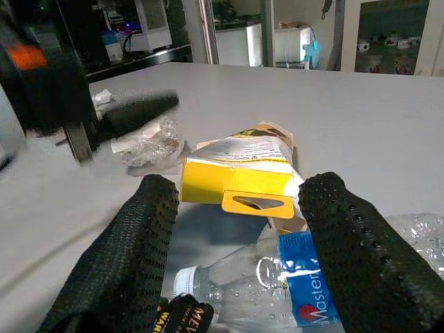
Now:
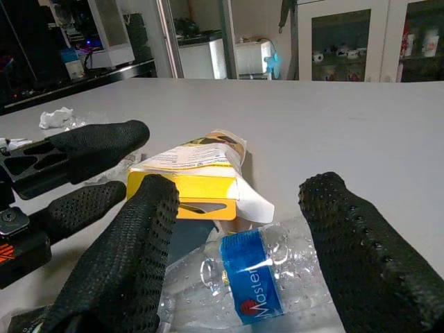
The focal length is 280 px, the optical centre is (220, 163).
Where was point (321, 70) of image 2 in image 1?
[365, 60]
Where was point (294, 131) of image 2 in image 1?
[340, 126]
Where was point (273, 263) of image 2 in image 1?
hidden
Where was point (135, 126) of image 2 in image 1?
moved
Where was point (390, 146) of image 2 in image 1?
out of view
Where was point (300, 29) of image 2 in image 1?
[345, 15]
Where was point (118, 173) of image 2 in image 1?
[160, 158]
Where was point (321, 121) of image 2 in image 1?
[370, 116]
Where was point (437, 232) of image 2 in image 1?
out of view
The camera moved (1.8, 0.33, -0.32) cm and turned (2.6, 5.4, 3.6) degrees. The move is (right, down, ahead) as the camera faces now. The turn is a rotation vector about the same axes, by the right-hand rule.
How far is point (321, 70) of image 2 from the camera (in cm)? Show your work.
In image 1: (365, 60)
Lens distortion: small
Corrected for the turn = (365, 60) rotated by (-2.6, -5.4, -3.6) degrees = (325, 71)
Shift in x = 325 - 321 = 4 px, too small to triangulate
Depth: about 117.8 cm
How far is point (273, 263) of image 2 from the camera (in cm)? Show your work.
In image 1: hidden, so can't triangulate
Depth: about 15.0 cm
